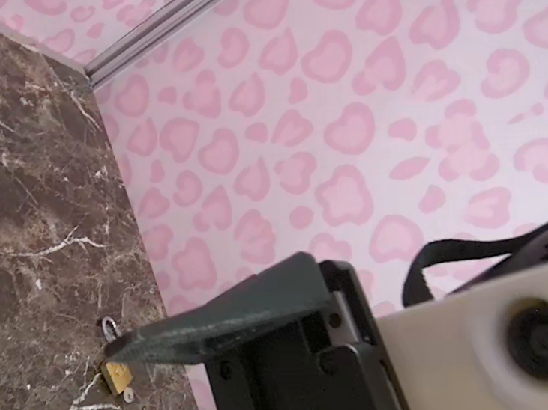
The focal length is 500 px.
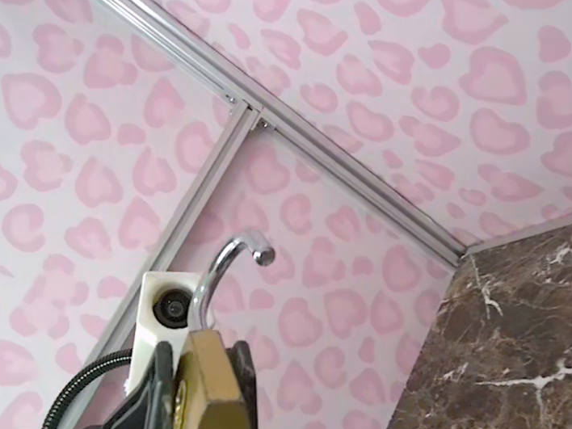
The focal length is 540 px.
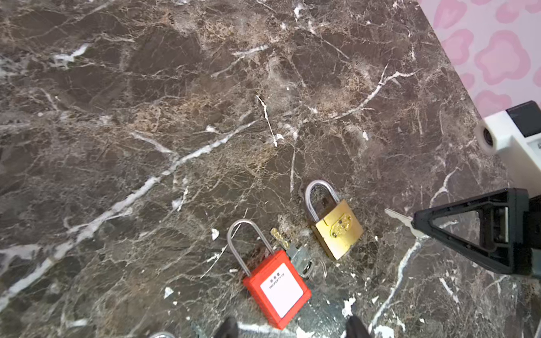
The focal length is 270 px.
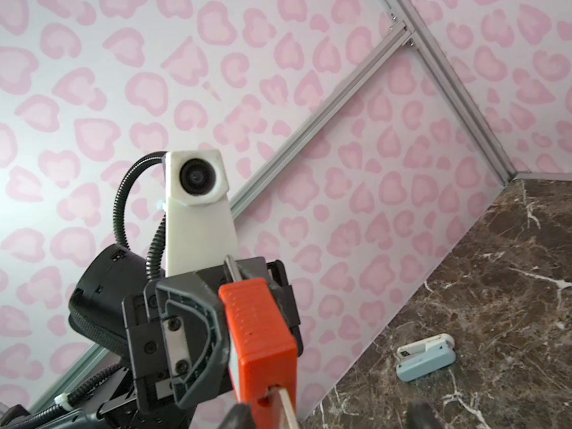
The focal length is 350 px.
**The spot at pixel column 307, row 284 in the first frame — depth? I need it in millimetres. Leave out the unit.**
179

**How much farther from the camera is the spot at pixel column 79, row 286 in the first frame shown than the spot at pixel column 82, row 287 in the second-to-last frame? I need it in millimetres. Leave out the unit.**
405

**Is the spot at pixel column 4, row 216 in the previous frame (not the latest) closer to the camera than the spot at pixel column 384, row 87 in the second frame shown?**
yes

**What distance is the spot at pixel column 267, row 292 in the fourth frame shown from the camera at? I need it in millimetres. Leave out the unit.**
151

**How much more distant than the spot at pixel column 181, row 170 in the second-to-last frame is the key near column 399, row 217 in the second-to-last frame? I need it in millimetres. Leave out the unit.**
85

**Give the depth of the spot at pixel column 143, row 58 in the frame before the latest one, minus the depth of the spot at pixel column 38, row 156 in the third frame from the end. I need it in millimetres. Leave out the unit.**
-497

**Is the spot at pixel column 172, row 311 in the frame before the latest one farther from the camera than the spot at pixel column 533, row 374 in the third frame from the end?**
no

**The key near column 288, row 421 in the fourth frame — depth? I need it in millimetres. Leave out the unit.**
117

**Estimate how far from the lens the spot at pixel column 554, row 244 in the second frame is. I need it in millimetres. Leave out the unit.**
659

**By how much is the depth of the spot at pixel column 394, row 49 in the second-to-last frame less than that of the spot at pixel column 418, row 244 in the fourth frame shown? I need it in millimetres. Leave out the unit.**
358

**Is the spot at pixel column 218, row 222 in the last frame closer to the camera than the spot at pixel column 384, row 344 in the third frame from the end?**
yes

